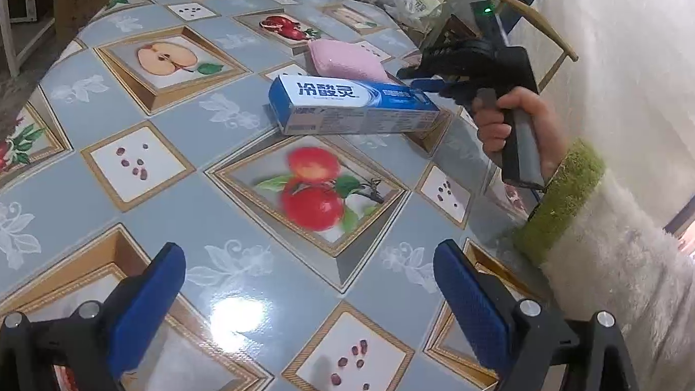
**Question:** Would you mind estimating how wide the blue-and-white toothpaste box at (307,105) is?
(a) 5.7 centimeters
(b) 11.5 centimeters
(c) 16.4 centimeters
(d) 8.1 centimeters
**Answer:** (a) 5.7 centimeters

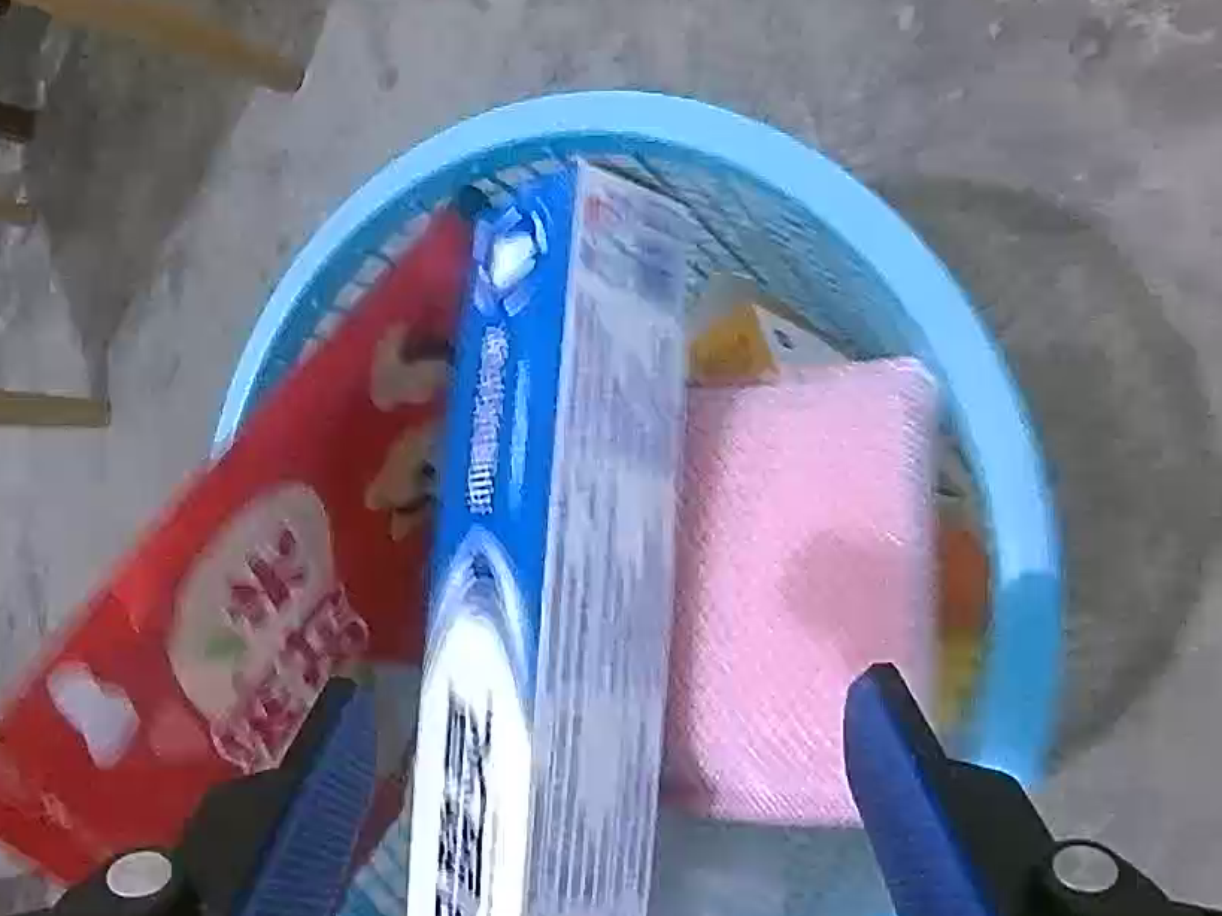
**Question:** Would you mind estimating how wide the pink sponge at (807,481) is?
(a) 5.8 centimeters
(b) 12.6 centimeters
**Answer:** (a) 5.8 centimeters

